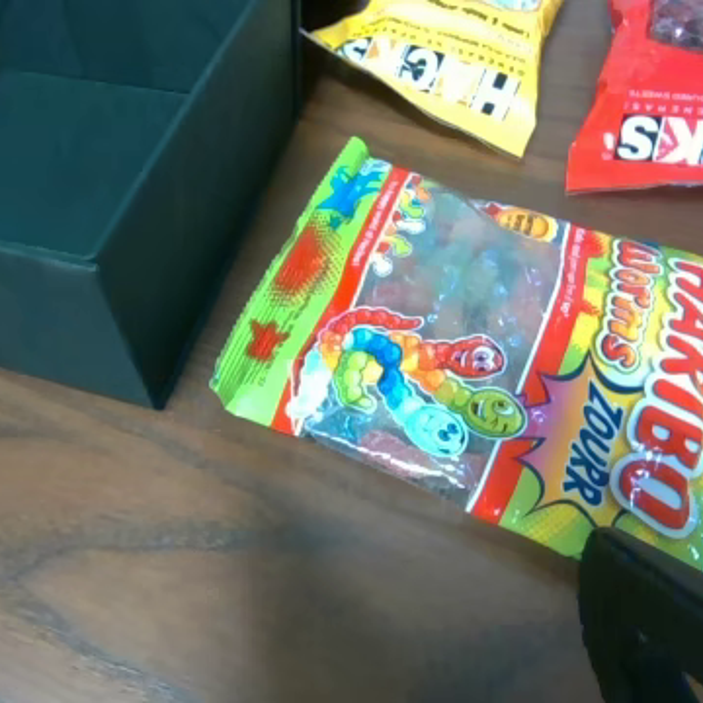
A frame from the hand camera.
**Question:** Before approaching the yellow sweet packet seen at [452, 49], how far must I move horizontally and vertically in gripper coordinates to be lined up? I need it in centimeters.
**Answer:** 8.8 centimeters to the right and 7.6 centimeters up

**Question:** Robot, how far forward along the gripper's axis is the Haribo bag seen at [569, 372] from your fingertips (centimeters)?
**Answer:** 11.1 centimeters

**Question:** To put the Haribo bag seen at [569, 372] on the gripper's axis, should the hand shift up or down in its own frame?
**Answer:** down

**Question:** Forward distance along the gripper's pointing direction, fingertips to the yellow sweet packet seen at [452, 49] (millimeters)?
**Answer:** 259 millimeters

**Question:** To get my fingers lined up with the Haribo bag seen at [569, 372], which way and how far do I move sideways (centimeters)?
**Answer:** 9.8 centimeters to the right

